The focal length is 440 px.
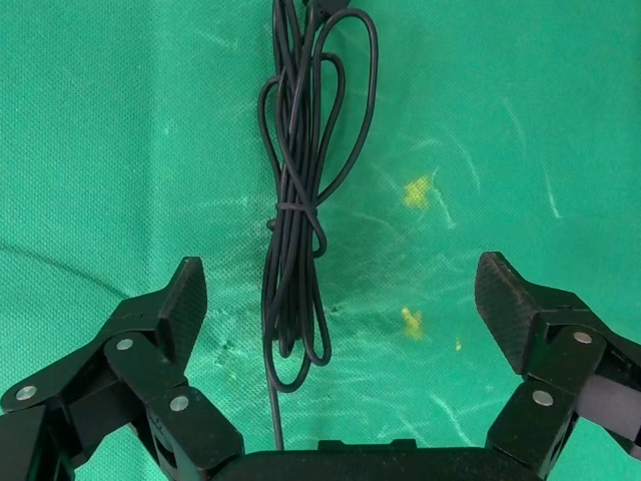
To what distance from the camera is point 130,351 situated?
9.6 centimetres

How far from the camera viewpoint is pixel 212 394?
0.566 feet

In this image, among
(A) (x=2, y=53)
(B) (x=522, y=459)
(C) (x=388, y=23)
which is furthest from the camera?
(C) (x=388, y=23)

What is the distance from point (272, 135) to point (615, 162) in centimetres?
17.0

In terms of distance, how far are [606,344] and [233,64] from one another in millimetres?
150

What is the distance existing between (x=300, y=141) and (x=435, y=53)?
0.078 m

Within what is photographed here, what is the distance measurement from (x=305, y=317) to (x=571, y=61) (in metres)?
0.172

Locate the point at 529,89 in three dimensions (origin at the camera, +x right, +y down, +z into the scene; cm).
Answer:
(9.6, -6.9, 20.2)

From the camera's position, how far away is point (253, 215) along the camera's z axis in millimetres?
172

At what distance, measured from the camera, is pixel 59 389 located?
8.7 cm

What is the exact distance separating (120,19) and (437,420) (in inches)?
8.27

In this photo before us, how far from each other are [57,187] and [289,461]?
0.136 metres

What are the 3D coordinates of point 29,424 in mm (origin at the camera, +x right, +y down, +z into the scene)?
(-53, 34, 78)

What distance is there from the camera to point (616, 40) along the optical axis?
0.213 m

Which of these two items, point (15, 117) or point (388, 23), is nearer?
point (15, 117)

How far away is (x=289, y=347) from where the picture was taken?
0.172m

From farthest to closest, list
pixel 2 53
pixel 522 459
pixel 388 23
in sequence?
1. pixel 388 23
2. pixel 2 53
3. pixel 522 459

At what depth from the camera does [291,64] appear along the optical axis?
161 mm

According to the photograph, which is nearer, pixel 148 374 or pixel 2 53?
pixel 148 374

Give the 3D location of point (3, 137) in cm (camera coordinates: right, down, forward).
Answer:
(-11.0, -3.6, 14.8)

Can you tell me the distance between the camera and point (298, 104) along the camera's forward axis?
0.519ft

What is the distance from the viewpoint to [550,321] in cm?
11.0

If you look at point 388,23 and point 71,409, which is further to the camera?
point 388,23
